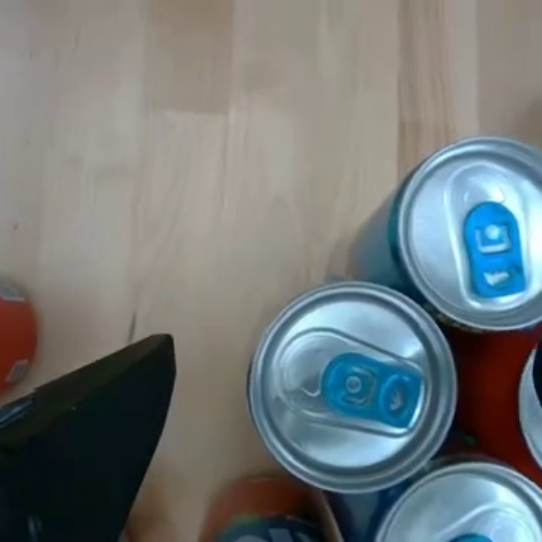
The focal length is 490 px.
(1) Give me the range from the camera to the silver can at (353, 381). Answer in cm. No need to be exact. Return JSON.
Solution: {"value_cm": 12}
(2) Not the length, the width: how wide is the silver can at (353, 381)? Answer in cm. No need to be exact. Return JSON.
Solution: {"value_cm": 5}
